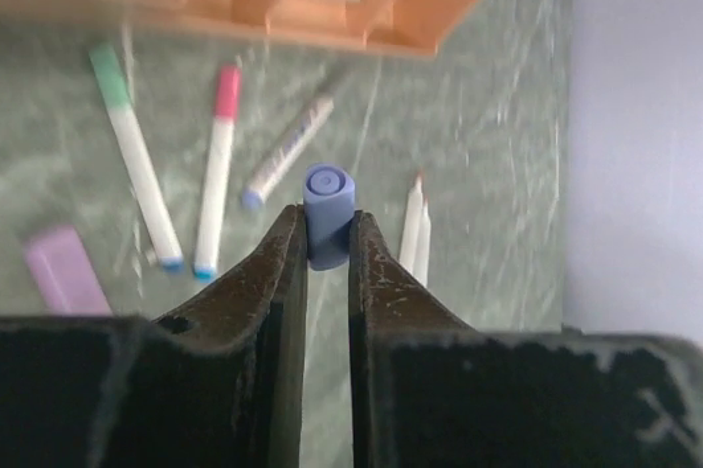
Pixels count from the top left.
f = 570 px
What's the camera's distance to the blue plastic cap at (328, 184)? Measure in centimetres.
About 13.3 cm
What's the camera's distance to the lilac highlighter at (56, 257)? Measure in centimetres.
About 25.2 cm
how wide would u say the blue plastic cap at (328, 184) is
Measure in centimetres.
About 1.1 cm
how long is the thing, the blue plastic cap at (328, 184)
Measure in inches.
About 1.0 in
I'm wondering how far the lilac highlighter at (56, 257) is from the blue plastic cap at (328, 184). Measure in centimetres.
About 17.8 cm
